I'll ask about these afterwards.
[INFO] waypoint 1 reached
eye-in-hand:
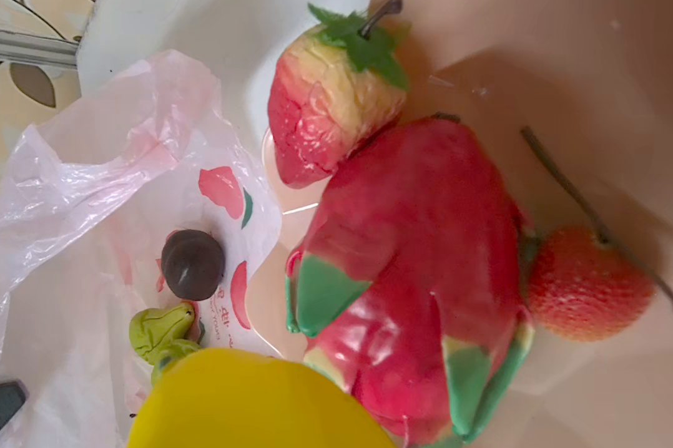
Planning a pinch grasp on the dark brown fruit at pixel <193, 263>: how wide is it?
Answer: approx. 0.060 meters
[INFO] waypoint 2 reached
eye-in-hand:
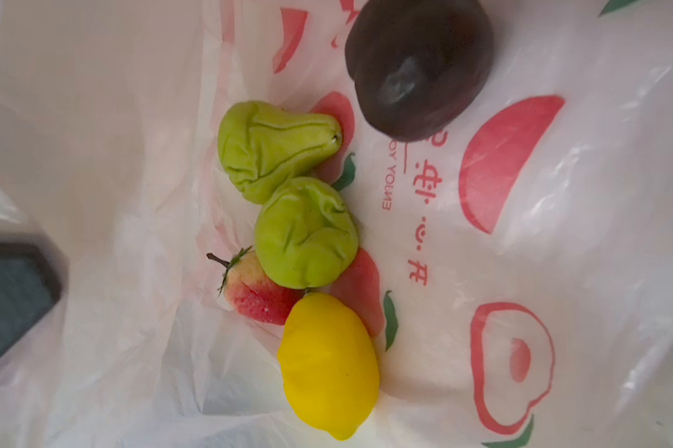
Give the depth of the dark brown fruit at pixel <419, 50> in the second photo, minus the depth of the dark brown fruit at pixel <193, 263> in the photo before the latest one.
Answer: -0.213 meters
